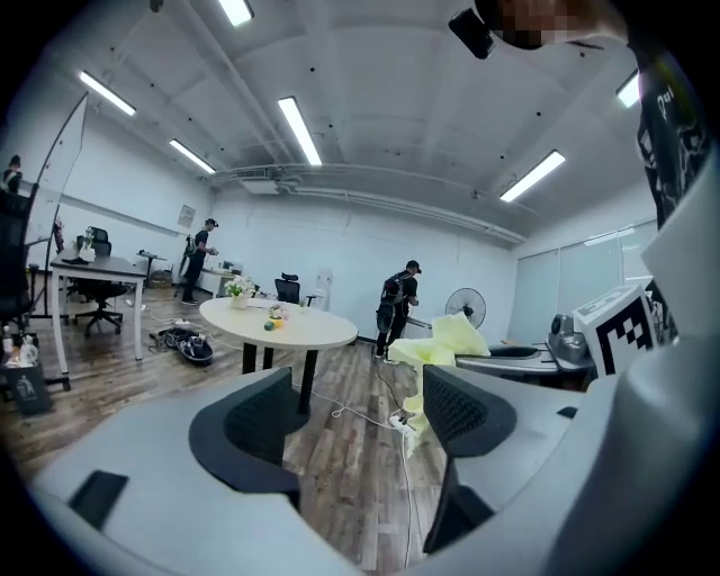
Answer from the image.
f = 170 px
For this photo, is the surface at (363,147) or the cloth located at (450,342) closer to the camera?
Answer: The cloth located at (450,342) is closest.
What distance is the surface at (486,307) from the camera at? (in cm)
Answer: It's 335.3 cm away.
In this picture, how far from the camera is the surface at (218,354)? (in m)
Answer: Depth: 1.572 m.
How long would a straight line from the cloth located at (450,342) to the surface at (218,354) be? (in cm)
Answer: Somewhere around 236.0 cm.
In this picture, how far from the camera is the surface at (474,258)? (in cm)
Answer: Roughly 347.9 cm.
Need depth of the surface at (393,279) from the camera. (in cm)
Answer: Somewhere near 269.4 cm.
